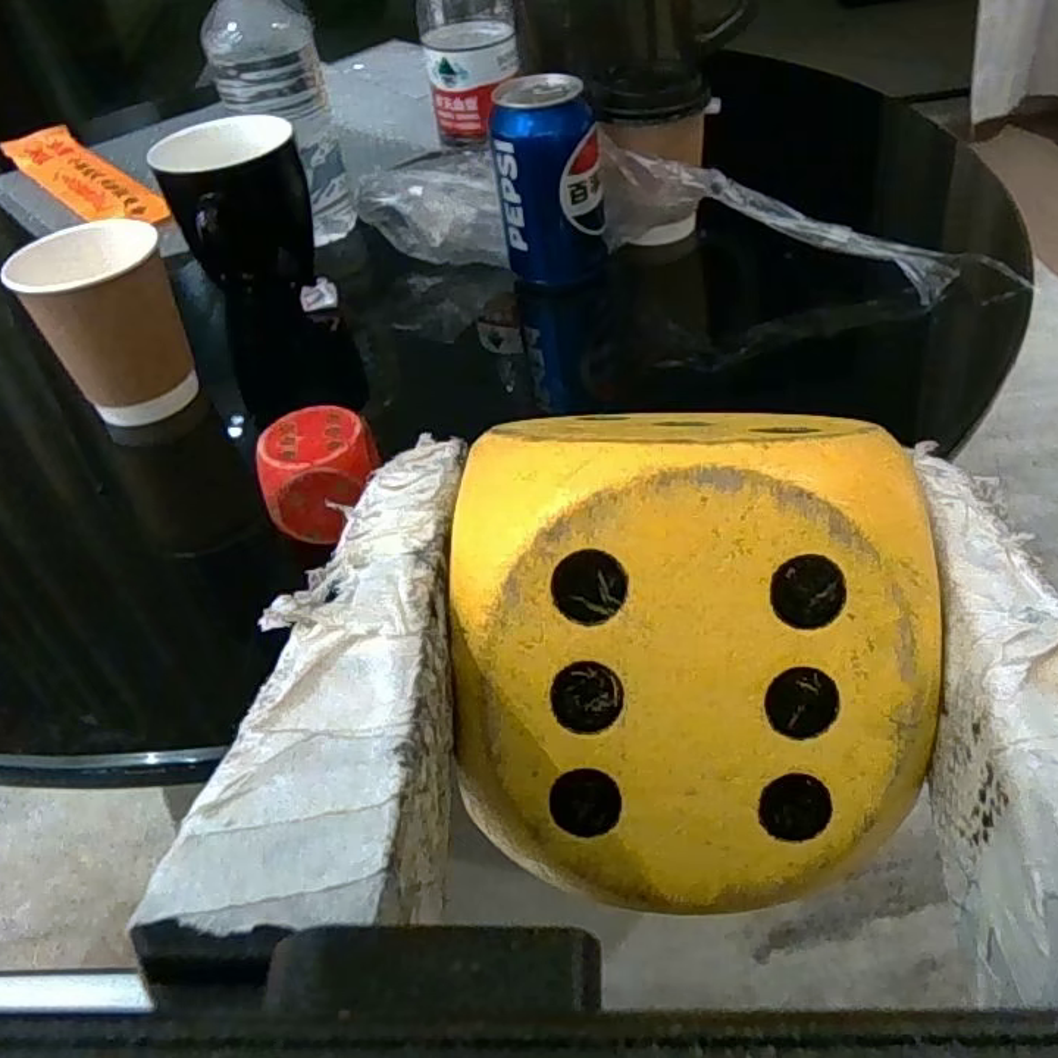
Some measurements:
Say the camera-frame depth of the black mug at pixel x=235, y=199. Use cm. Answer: 57.7 centimetres.
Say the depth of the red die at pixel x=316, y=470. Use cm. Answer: 42.6 centimetres.
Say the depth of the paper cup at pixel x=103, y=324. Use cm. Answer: 50.1 centimetres.
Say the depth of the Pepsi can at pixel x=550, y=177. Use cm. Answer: 57.0 centimetres.
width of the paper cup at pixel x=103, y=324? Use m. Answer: Roughly 0.069 metres.
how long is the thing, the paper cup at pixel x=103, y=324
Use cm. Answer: It's 11.5 centimetres long.
